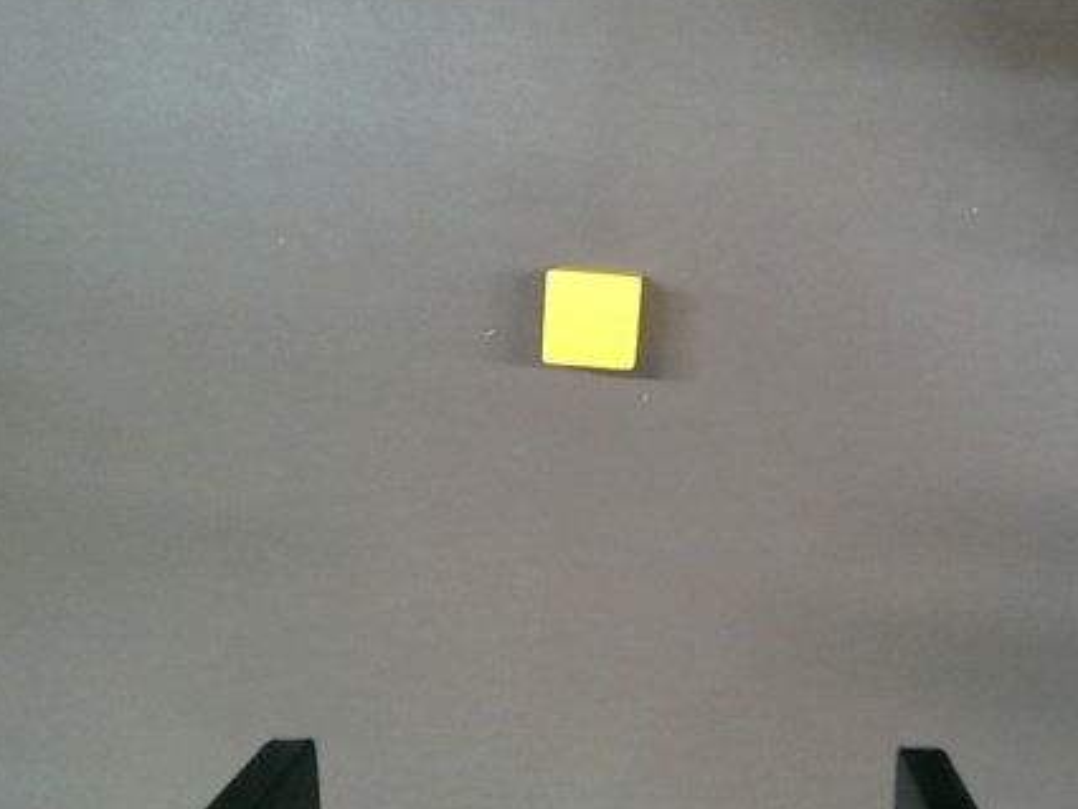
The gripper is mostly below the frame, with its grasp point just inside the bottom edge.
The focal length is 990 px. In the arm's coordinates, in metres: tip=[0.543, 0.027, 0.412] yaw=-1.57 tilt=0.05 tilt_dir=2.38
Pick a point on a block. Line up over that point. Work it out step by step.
Block: pixel (592, 308)
Where the gripper would land: (681, 406)
Offset right in the image ≈ -0.045 m
Offset up in the image ≈ 0.060 m
Image right, in the arm's axes = (cos(yaw), sin(yaw)) = (cos(-1.57), sin(-1.57)) = (0.001, -1.000)
Image up, in the arm's axes = (-sin(yaw), cos(yaw)) = (1.000, 0.001)
Move = offset right × image right + offset up × image up = -0.045 × (0.001, -1.000) + 0.060 × (1.000, 0.001) = (0.060, 0.045) m
Goal = tip + move = (0.543, 0.027) + (0.060, 0.045) = (0.603, 0.072) m
Distance to move = √(0.060² + 0.045²) = 0.075 m
Lined up to begin with (within 0.02 m)? 0.075 ≥ 0.02, so no
